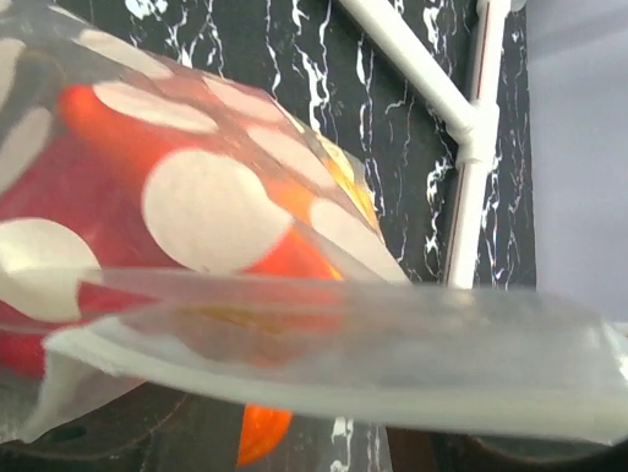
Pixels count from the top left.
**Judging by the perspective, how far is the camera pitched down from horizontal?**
approx. 42 deg

